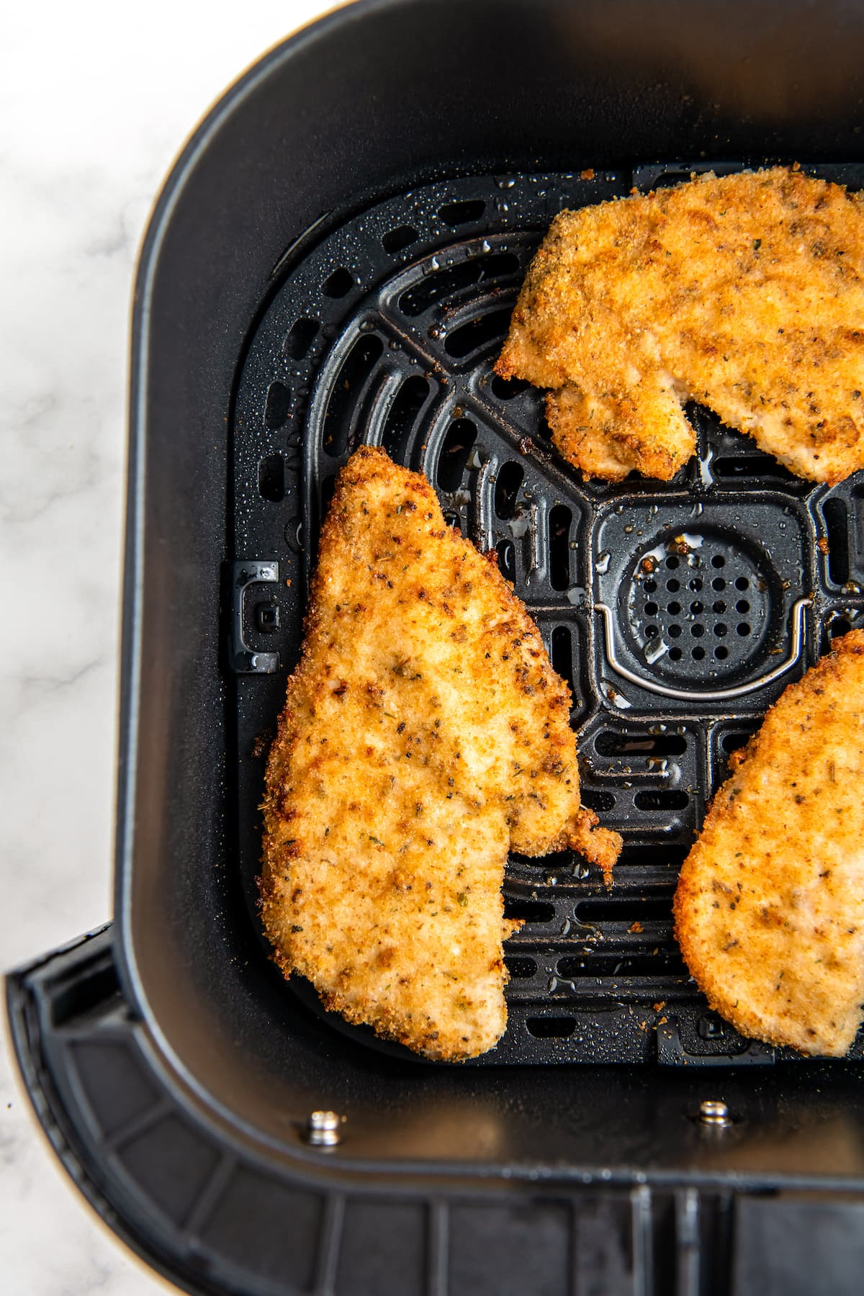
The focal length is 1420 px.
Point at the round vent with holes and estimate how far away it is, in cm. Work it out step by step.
Position in the image: (698, 607)
Edge pixels: (696, 680), (701, 534)
Apparent size = sqrt((701 - 696)^2 + (680 - 534)^2) = 146 px
Physical size: about 3.9 cm
Depth = focal length * physical size / apparent size = 1420 * 3.9 / 146 = 37.9 cm
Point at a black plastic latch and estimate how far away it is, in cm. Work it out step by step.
Position in the image: (238, 613)
Edge pixels: (250, 674), (251, 561)
Apparent size = sqrt((251 - 250)^2 + (674 - 561)^2) = 113 px
Physical size: about 2.9 cm
Depth = focal length * physical size / apparent size = 1420 * 2.9 / 113 = 36.4 cm
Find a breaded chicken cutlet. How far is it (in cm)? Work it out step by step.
Position in the image: (412, 774)
Edge pixels: (412, 473), (417, 1049)
Apparent size = sqrt((417 - 412)^2 + (1049 - 473)^2) = 576 px
Physical size: about 14.4 cm
Depth = focal length * physical size / apparent size = 1420 * 14.4 / 576 = 35.5 cm
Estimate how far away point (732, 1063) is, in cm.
36.3
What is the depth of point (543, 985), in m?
0.367
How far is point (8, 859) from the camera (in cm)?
39.8
